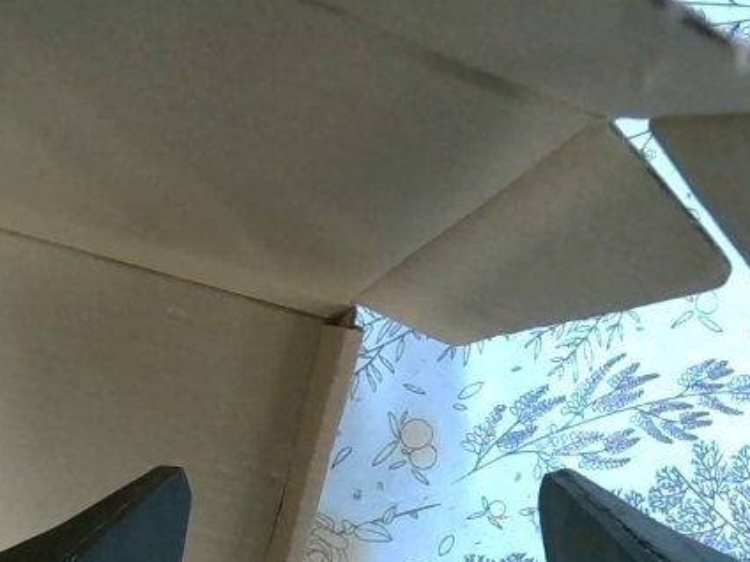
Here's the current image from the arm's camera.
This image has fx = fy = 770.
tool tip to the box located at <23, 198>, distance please 10.8 cm
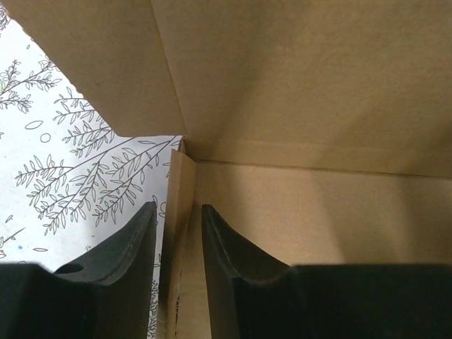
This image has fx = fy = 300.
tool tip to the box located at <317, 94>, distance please 8.4 cm
